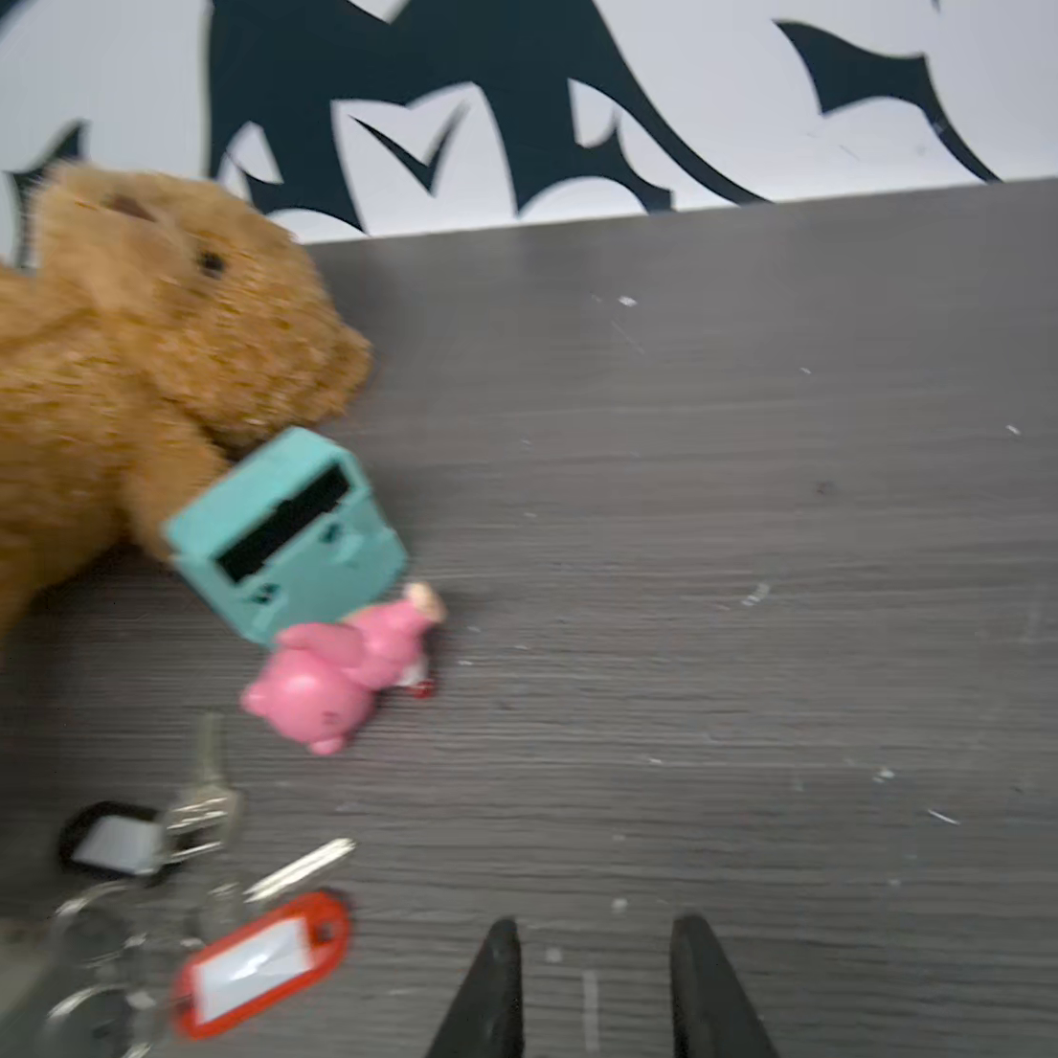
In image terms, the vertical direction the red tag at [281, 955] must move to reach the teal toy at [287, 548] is up.
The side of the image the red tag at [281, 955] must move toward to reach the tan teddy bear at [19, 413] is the left.
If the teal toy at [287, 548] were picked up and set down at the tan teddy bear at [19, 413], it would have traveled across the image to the left.
